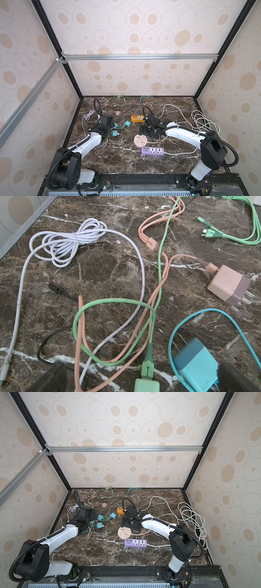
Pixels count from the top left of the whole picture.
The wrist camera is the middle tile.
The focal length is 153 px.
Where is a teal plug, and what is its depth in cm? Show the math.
Pixel: (195, 366)
Edges: (183, 379), (211, 354)
Size in the image = √((211 − 183)² + (379 − 354)²) = 38 px
Actual size ≈ 4.3 cm
Depth = focal length × actual size / size in the image = 153 × 4.3 / 38 = 17.3 cm
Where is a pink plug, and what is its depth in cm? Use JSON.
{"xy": [228, 284], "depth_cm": 22.3}
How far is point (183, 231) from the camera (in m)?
0.301
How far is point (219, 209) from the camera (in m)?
0.331
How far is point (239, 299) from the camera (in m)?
0.217
